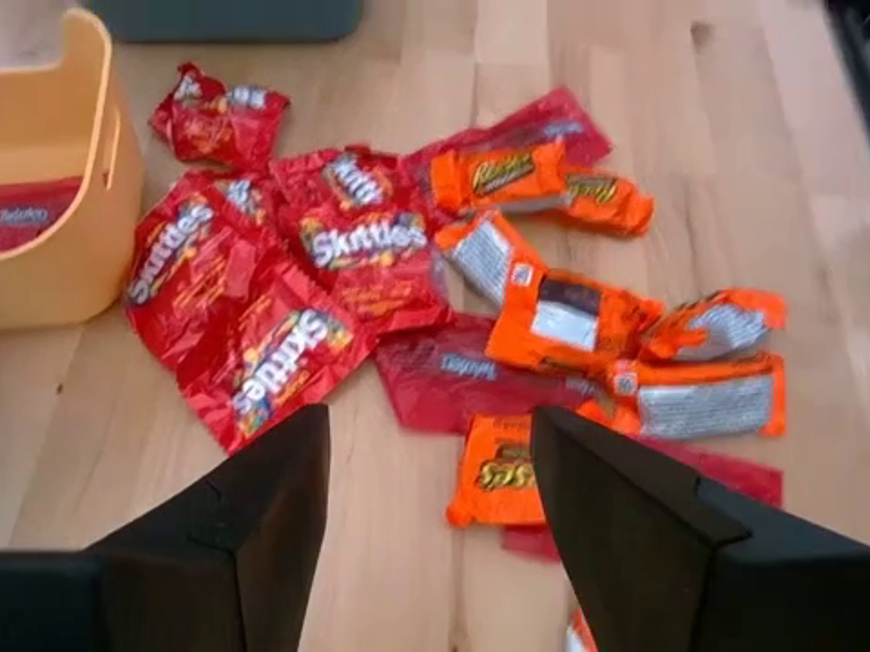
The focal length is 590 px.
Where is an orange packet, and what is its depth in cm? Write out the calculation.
Position in the image: (497, 495)
Opposite edges: (493, 417), (495, 523)
Apparent size = √((495 - 493)² + (523 - 417)²) = 106 px
Real size ≈ 4.4 cm
Distance = focal length × real size / apparent size = 590 × 4.4 / 106 = 24.5 cm
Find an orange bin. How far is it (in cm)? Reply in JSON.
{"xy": [29, 124], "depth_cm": 32.1}
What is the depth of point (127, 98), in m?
0.361
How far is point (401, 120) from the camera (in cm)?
35.0
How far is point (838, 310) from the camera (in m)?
0.292
